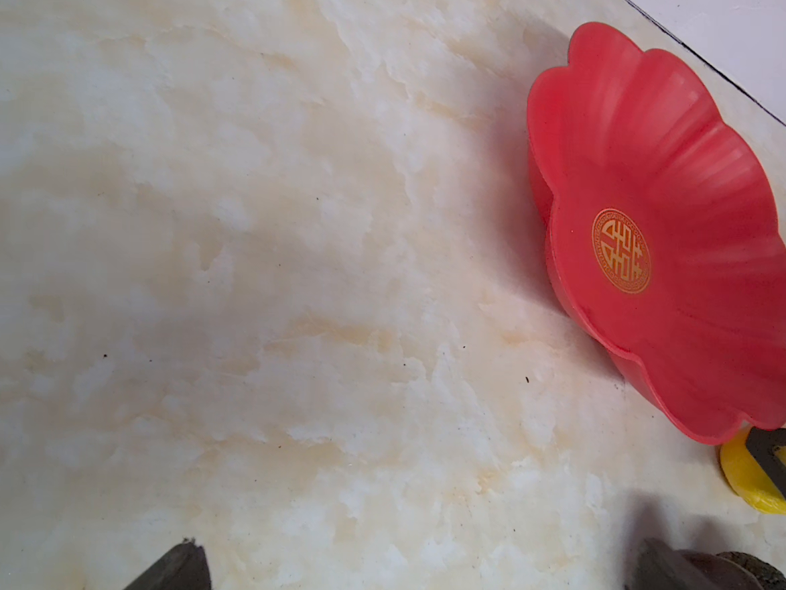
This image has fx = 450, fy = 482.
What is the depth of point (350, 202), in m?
0.223
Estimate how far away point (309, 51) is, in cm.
23.3
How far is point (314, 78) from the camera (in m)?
0.230
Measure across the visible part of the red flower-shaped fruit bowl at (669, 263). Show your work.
Physical span: about 23.8 cm
Edges: (597, 23), (722, 441)
Apparent span = sqrt((722 - 597)^2 + (441 - 23)^2) = 436 px
